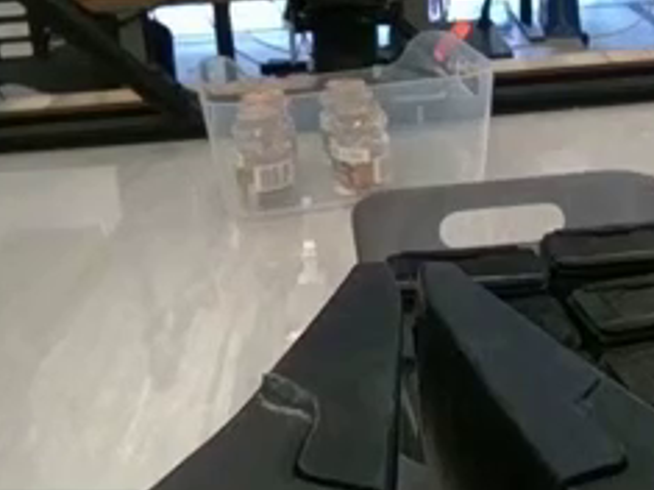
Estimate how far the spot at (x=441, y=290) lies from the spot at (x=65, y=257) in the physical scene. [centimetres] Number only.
50.2

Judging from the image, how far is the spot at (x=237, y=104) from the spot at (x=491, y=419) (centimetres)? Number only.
52.1

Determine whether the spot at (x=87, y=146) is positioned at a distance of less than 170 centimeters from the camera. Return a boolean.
True

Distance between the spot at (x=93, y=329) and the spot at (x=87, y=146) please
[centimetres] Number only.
31.4

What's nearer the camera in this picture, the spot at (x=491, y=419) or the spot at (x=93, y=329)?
spot at (x=491, y=419)

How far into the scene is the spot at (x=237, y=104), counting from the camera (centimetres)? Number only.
58.0

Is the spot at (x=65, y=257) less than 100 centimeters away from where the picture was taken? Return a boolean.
True

